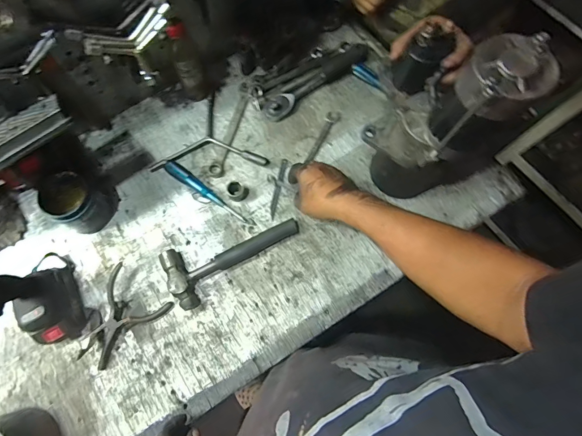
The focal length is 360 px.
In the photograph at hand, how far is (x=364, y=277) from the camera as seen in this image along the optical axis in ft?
2.138

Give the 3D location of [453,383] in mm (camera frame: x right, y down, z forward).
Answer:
(113, 118, 282)

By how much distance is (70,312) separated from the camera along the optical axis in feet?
1.851

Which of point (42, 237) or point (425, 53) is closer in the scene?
point (425, 53)

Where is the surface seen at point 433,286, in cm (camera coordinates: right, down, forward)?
(17.2, 8.2, 47.5)

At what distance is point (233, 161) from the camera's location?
0.693 meters

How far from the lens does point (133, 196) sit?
2.179 ft

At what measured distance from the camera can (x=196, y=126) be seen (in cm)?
71.1

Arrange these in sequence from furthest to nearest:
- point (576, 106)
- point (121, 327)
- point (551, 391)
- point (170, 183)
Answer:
point (576, 106) → point (170, 183) → point (121, 327) → point (551, 391)

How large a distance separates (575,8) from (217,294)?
4.182ft

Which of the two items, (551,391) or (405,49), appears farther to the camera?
(405,49)

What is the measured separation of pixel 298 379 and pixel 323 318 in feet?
0.737

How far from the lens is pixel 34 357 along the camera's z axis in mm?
577

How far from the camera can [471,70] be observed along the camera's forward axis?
38.4 cm

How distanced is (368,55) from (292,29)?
17.9cm

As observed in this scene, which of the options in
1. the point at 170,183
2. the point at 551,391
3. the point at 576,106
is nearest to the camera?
the point at 551,391

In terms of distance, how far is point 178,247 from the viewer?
0.642 m

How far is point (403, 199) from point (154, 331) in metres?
0.500

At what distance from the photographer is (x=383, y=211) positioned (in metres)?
0.496

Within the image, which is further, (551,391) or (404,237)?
(404,237)

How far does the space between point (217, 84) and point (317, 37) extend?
245 mm

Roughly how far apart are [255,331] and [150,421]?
214mm

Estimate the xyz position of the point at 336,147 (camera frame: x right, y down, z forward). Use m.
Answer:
(0.086, -0.141, 0.715)
